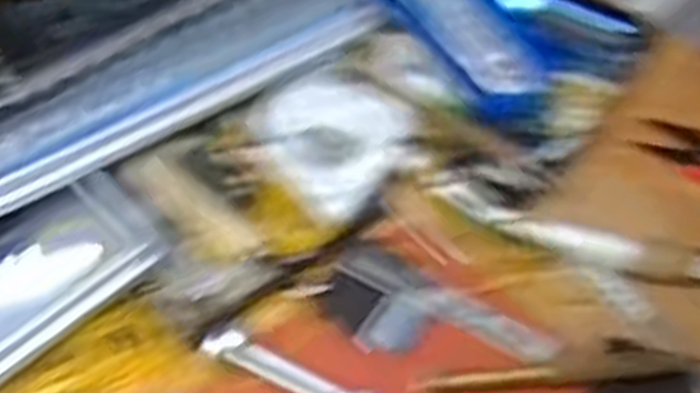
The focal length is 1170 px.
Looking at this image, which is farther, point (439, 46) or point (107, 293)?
point (439, 46)

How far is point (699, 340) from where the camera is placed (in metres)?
0.412

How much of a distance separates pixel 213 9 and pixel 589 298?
177 millimetres

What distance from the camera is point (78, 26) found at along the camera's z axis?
436 mm

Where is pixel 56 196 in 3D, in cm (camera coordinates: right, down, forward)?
(-10.5, 0.0, 41.6)

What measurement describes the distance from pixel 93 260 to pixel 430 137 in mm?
137

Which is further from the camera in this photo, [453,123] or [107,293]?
[453,123]

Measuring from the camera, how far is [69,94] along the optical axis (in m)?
0.417

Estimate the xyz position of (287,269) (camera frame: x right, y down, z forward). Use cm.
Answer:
(-2.3, 2.6, 42.6)

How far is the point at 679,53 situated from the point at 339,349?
20.1 centimetres

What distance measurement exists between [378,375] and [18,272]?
0.423 feet

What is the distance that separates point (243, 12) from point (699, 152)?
7.38 inches

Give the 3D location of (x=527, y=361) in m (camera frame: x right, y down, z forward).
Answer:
(0.061, 0.057, 0.403)

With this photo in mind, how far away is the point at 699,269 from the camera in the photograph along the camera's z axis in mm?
426

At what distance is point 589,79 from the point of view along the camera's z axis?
481mm

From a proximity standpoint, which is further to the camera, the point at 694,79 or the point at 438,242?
the point at 694,79

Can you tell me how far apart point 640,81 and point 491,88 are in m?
0.065

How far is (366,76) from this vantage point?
1.547 feet

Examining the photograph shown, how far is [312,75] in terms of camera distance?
0.467 meters

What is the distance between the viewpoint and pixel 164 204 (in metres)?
0.431

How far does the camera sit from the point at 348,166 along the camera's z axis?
439 millimetres
